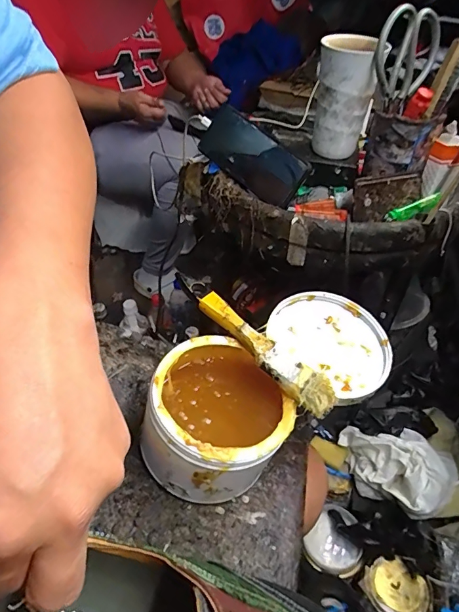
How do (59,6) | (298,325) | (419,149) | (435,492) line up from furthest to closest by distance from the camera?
(59,6)
(435,492)
(419,149)
(298,325)

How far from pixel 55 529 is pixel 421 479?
60.4cm

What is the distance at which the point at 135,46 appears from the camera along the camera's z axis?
40.35 inches

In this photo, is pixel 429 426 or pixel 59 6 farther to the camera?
pixel 59 6

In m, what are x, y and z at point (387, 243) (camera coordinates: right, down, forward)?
(0.203, -0.080, 0.531)

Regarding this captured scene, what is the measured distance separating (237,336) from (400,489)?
49.0 cm

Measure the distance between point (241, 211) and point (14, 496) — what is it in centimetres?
48.5

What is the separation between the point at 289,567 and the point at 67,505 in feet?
0.689

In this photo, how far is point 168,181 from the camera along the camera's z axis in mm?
1056

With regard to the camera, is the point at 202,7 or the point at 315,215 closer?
the point at 315,215

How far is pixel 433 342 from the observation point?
0.894 meters

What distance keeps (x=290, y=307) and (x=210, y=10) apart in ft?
4.730

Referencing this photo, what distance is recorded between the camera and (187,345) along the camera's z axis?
32.6cm

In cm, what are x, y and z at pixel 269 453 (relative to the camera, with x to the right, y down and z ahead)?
(2.7, 10.0, 28.2)

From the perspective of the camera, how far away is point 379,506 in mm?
666

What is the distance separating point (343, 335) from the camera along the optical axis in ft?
1.229

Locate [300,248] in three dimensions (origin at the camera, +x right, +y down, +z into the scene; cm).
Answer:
(9.6, -7.8, 55.8)

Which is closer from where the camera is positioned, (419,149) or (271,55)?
(419,149)

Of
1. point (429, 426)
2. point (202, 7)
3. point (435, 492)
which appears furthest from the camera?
point (202, 7)

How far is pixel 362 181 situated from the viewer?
0.527 metres

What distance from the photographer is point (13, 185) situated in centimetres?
23.1

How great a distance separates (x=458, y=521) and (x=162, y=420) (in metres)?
0.601

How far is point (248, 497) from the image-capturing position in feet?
1.102
